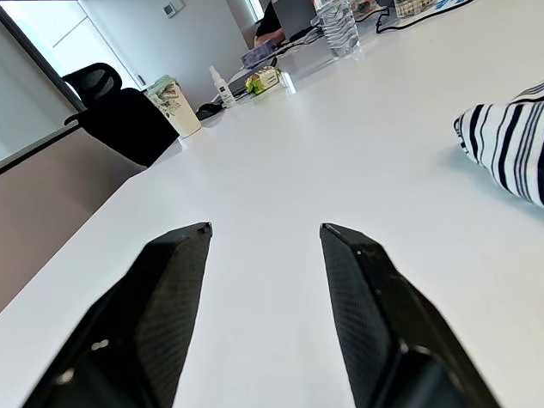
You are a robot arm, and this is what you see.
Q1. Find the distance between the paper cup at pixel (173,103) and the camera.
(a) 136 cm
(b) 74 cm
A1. (b) 74 cm

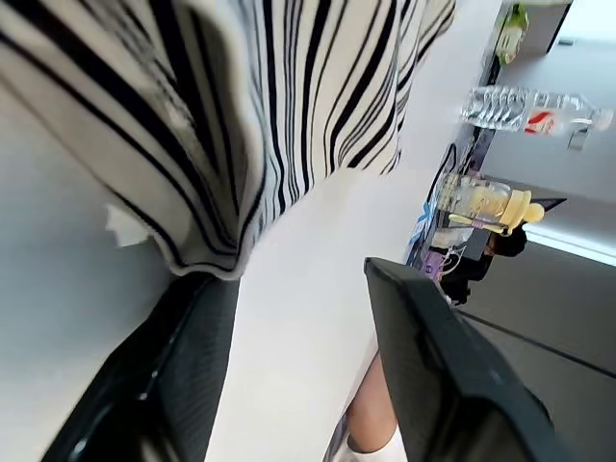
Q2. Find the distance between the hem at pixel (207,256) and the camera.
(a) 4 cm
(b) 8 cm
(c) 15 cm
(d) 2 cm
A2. (b) 8 cm

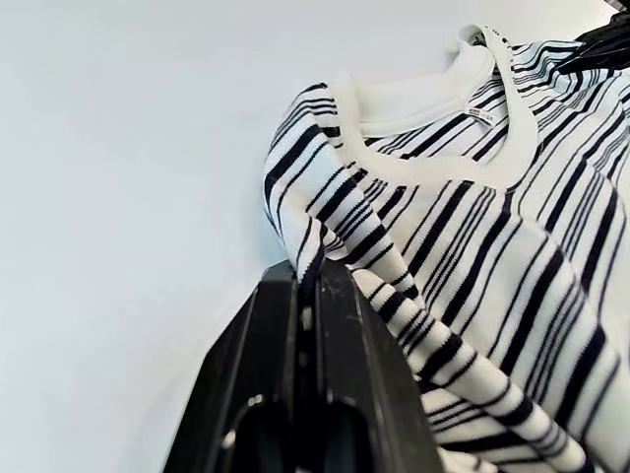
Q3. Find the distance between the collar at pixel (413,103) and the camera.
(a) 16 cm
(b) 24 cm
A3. (a) 16 cm

